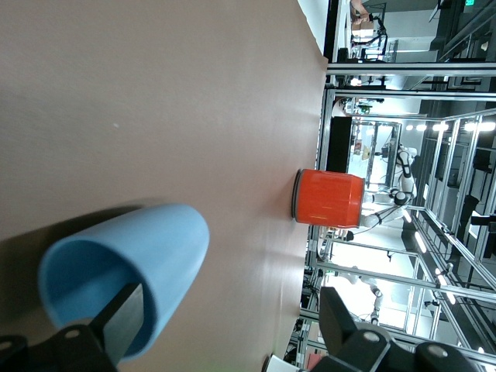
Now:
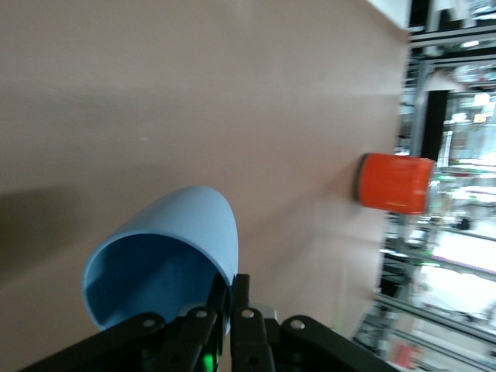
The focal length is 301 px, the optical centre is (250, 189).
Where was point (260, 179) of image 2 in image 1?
[228, 192]
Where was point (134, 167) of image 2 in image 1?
[101, 167]
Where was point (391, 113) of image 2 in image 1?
[315, 133]
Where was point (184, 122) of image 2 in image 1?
[164, 111]
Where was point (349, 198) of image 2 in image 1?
[288, 214]
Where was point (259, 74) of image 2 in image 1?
[234, 69]
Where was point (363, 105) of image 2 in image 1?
[300, 122]
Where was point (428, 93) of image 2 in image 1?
[333, 118]
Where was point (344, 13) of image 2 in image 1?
[293, 27]
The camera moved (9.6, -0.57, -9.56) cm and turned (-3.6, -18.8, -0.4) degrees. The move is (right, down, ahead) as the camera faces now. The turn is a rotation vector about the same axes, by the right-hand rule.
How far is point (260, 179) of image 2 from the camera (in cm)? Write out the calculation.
Same point in image 1: (228, 192)
Lens distortion: small
Corrected for the turn = (228, 192) rotated by (3.6, 18.8, 0.4) degrees = (329, 173)
Disparity in x = 329 − 260 = 69 px
Pixels from centre = 329 − 250 = 79 px
Depth = (focal length × move right − pixels from centre × move ahead) ÷ disparity = (301 × 9.6 − 79 × (-9.56)) ÷ 69 = (2889.6 − (-755.24)) ÷ 69 = 3644.84 ÷ 69 = 52.8 cm
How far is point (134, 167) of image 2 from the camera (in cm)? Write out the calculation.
Same point in image 1: (101, 167)
Lens distortion: small
Corrected for the turn = (101, 167) rotated by (3.6, 18.8, 0.4) degrees = (210, 150)
Disparity in x = 210 − 134 = 76 px
Pixels from centre = 210 − 250 = -40 px
Depth = (focal length × move right − pixels from centre × move ahead) ÷ disparity = (301 × 9.6 − (-40) × (-9.56)) ÷ 76 = (2889.6 − 382.4) ÷ 76 = 2507.2 ÷ 76 = 33.0 cm
